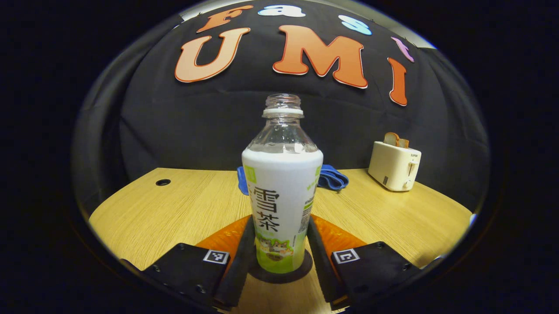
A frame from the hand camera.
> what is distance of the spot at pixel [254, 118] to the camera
0.409 metres
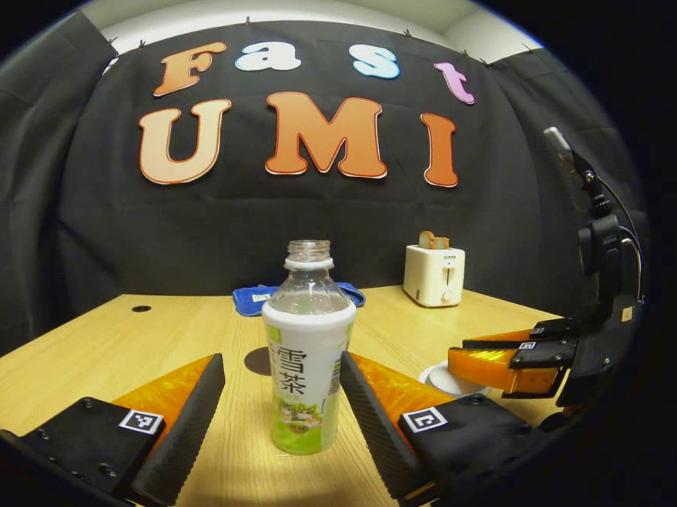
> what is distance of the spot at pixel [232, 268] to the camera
0.636 metres
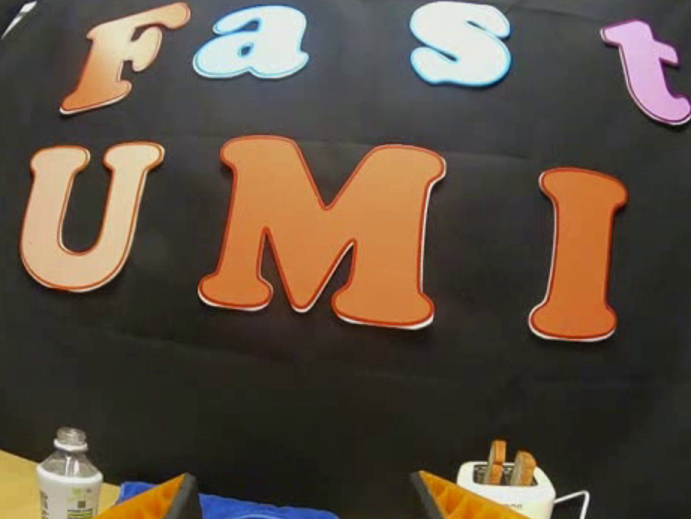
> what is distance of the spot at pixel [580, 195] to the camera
0.685 metres
